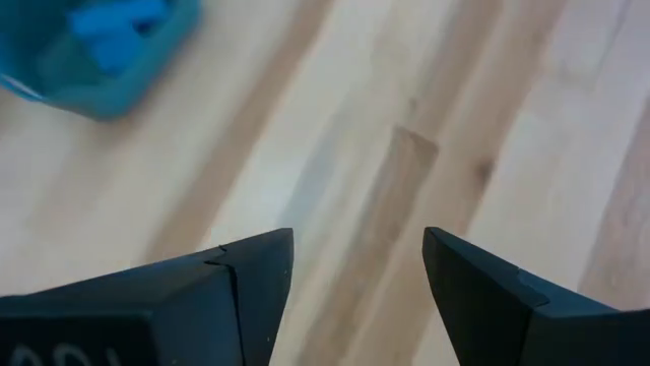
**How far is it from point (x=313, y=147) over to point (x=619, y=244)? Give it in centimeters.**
24.0 centimeters

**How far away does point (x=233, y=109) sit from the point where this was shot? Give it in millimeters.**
263 millimeters

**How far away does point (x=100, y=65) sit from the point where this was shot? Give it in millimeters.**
246 millimeters

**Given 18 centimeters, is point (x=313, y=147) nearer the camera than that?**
no

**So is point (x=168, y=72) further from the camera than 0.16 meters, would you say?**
yes

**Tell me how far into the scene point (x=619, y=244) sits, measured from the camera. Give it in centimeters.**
24.2 centimeters

